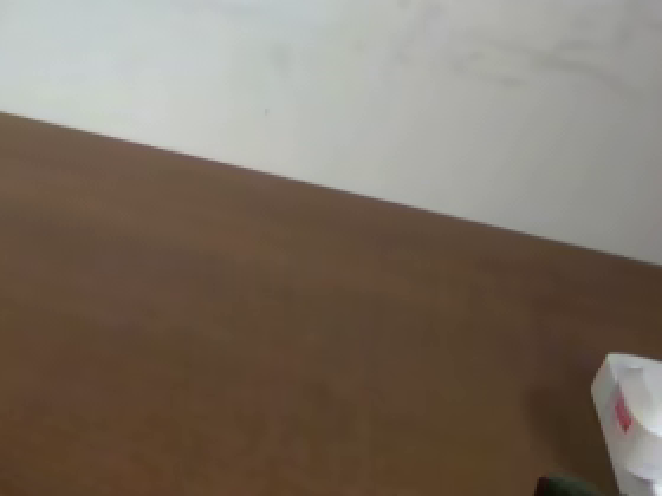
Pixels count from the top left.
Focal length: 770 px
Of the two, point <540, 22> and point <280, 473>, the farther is point <540, 22>.
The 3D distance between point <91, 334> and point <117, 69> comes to 288 mm.
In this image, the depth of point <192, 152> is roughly 635 mm.
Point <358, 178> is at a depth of 635 mm.
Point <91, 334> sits 399 mm from the camera.
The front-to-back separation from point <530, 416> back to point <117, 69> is 173 mm.
